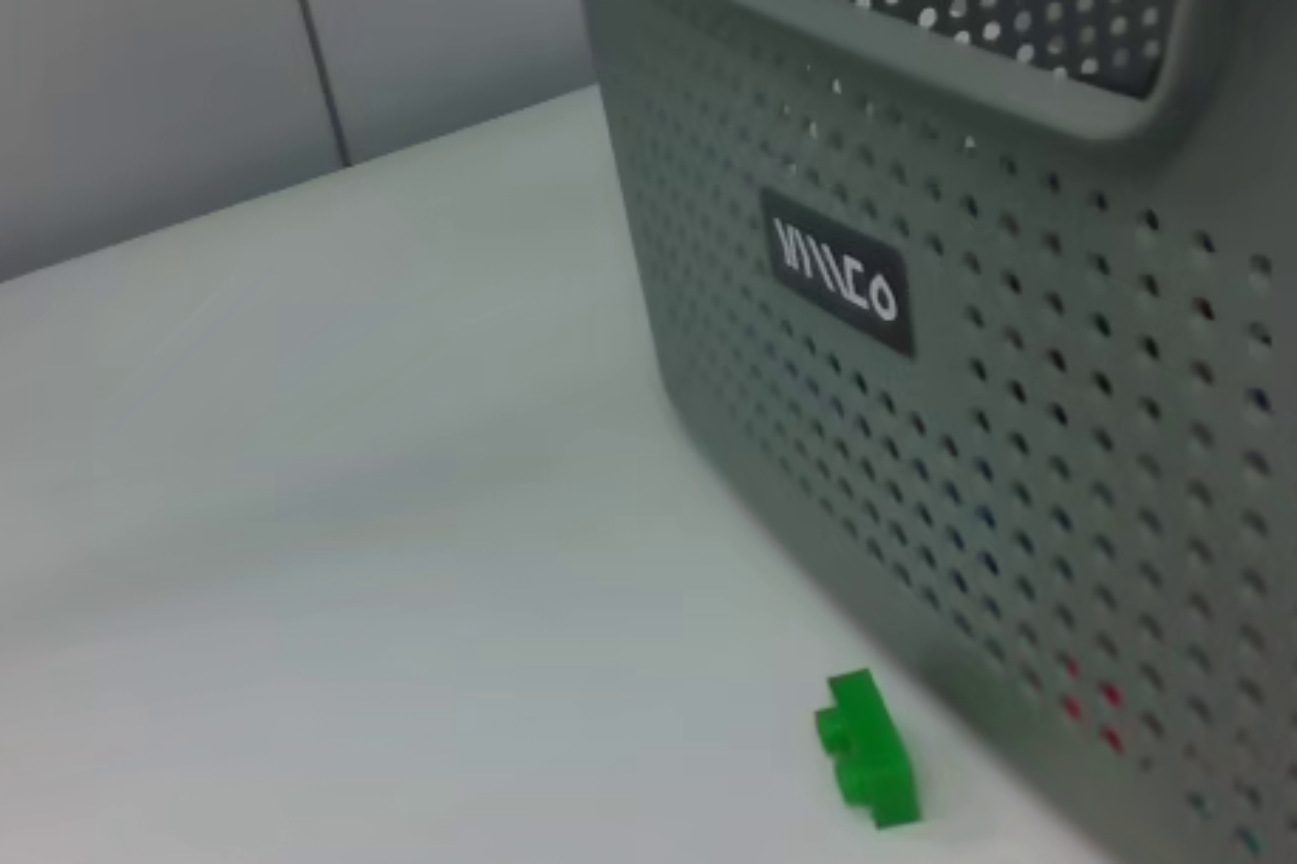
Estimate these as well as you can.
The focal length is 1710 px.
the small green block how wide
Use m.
0.014

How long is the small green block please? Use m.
0.033

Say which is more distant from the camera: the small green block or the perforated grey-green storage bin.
small green block

